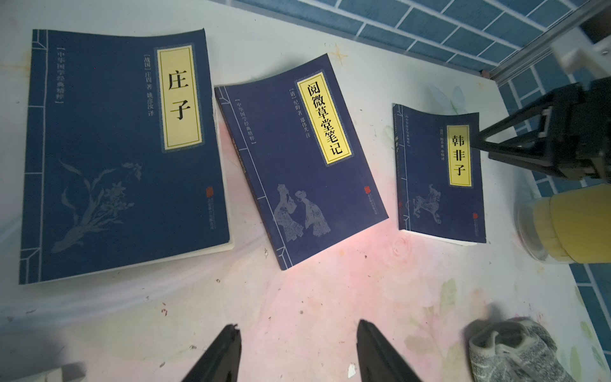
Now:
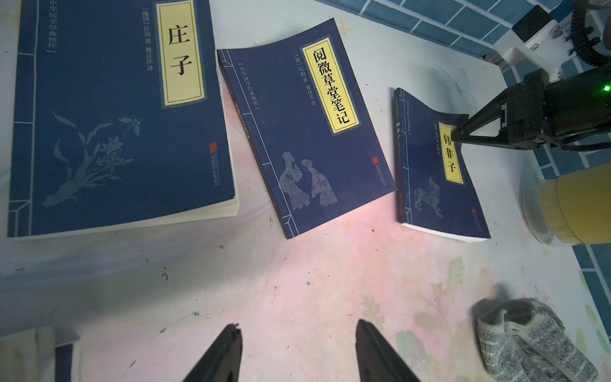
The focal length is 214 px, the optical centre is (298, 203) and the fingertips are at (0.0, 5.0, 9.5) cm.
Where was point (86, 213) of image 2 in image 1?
[91, 257]
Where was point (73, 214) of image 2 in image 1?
[80, 258]
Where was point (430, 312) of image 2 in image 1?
[421, 336]
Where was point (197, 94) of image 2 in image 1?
[195, 138]
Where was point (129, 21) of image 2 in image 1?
[131, 68]
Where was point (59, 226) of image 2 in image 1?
[66, 271]
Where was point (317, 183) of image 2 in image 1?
[311, 214]
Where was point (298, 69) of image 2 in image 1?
[293, 103]
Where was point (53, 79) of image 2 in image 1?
[61, 129]
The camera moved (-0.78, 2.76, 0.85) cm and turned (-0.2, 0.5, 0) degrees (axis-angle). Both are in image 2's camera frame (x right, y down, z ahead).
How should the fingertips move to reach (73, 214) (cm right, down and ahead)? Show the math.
Match in image 1: (80, 258)
Lens distortion: small
Corrected for the turn = (80, 258) rotated by (0.2, -0.5, 0) degrees = (76, 258)
Parallax in y = 258 - 214 = 44 px
Pixels from centre = 258 - 203 = 55 px
Depth = (focal length * move down - pixels from centre * move ahead) / parallax = (214 * 2.76 - 55 * 0.85) / 44 = (590.64 - 46.75) / 44 = 543.89 / 44 = 12.4 cm
Right of the camera = (x - centre x) * depth / focal length = (73 - 298) * 12.4 / 214 = -13.0 cm
Down from the camera = (y - centre y) * depth / focal length = (214 - 203) * 12.4 / 214 = 0.6 cm
Offset = (right, down, depth) - fingertips = (-13.0, 0.6, 12.4) - (0.0, 5.0, 9.5) = (-13.0, -4.4, 2.9) cm
If I closed now, would that point be between the fingertips? no
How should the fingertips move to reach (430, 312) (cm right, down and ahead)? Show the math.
Match in image 1: (421, 336)
Lens distortion: small, but non-square pixels can throw off triangulation
Depth: about 23.8 cm
Right of the camera: about 14.7 cm
Down from the camera: about 11.3 cm
Offset = (right, down, depth) - fingertips = (14.7, 11.3, 23.8) - (0.0, 5.0, 9.5) = (14.7, 6.3, 14.3) cm
If I closed now, would that point be between the fingertips? no
